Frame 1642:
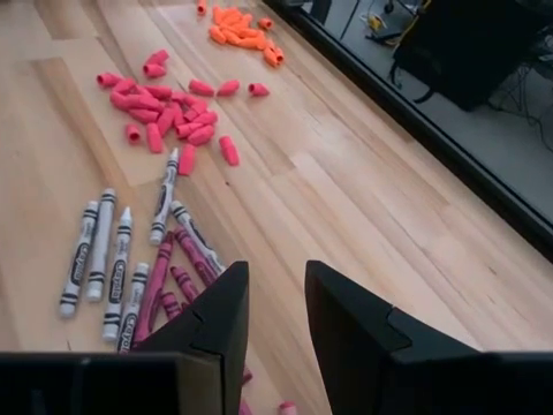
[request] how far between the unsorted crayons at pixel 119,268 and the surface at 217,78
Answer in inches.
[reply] ~9.3 inches
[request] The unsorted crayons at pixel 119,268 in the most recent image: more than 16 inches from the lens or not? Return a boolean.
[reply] false
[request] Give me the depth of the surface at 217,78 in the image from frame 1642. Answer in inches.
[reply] The surface at 217,78 in the image from frame 1642 sits about 15.1 inches away.
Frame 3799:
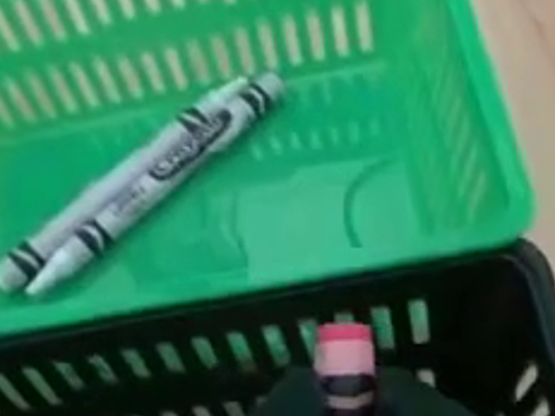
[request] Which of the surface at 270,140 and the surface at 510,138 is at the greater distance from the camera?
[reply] The surface at 270,140.
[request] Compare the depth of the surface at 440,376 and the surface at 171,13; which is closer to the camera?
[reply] The surface at 440,376 is closer.
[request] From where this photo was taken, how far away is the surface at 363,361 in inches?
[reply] 4.2 inches or so.
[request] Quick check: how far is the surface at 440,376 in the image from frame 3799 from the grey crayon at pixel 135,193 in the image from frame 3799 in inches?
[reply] Approximately 3.9 inches.
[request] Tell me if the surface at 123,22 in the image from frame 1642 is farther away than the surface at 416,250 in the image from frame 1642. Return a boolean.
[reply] true
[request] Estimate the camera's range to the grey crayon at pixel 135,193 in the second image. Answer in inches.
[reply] About 8.5 inches.
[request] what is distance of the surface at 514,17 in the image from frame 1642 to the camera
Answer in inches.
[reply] The surface at 514,17 in the image from frame 1642 sits about 72.0 inches away.
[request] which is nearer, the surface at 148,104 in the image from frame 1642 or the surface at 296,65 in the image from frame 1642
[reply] The surface at 148,104 in the image from frame 1642 is the nearer one.
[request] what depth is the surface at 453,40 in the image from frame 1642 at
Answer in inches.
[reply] Close to 78.4 inches.
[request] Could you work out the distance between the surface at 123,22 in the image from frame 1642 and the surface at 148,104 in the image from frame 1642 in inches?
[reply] approx 6.4 inches
